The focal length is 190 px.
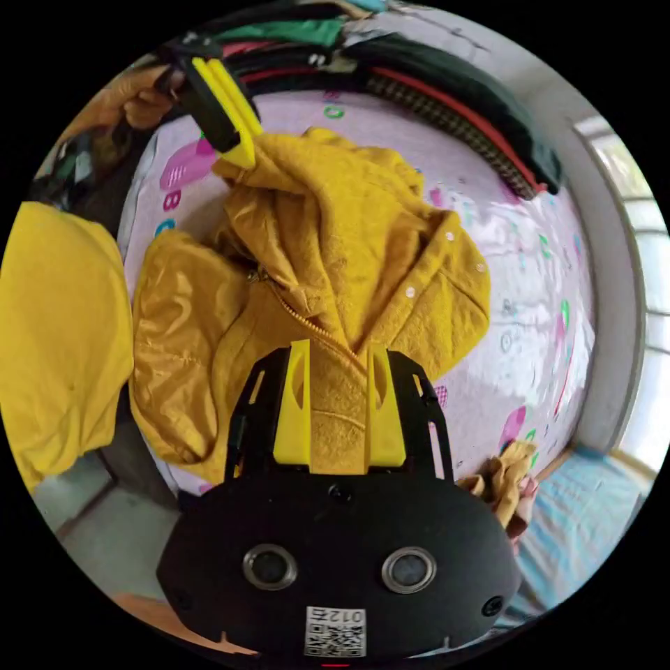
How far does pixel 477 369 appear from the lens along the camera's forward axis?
0.340 meters

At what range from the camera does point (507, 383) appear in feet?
1.207

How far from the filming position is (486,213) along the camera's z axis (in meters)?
0.304

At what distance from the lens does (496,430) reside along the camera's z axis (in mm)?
387

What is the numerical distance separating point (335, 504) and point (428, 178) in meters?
0.463

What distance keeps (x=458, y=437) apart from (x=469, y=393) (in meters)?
0.110

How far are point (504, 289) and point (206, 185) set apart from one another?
0.619 m

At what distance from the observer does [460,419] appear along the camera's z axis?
0.351 metres

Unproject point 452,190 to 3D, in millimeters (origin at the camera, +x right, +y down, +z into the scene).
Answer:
(244, -309, 284)

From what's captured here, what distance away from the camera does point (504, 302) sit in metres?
0.336

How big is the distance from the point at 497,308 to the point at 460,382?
0.617 feet

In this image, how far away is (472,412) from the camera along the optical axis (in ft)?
1.167

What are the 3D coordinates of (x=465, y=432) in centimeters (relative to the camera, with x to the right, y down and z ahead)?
(30.6, 21.3, 36.1)

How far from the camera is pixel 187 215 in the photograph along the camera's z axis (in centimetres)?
21.4

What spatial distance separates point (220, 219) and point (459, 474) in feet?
2.495

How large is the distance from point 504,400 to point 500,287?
0.287 meters

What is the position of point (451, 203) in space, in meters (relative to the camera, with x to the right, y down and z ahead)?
(0.234, -0.272, 0.287)

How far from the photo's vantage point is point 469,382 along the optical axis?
34.1 centimetres
